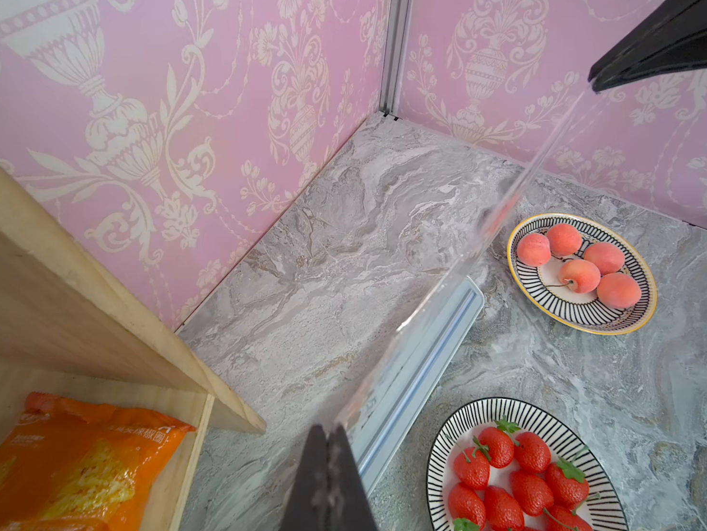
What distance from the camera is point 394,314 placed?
52.0cm

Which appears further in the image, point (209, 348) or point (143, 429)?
point (209, 348)

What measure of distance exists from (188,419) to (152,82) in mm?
305

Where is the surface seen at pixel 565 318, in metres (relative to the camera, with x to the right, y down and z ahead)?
(0.315, 0.073, 0.513)

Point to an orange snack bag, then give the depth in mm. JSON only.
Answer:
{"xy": [61, 471], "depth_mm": 170}

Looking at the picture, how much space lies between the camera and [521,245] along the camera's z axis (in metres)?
0.545

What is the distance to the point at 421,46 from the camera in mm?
711

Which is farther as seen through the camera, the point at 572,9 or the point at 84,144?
the point at 572,9

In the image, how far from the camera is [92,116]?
275mm

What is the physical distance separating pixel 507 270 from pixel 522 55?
0.396m

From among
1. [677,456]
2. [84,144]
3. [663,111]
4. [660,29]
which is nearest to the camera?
[660,29]

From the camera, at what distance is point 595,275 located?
0.508 metres

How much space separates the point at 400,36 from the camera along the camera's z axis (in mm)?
703

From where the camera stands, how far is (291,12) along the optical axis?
16.98 inches

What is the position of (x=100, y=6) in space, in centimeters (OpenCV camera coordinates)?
(-21.2, -20.3, 24.7)

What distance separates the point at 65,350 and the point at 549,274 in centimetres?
61.9

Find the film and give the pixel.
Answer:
(443,293)

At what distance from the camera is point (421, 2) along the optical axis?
2.154 feet

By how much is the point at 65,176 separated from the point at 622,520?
25.27 inches
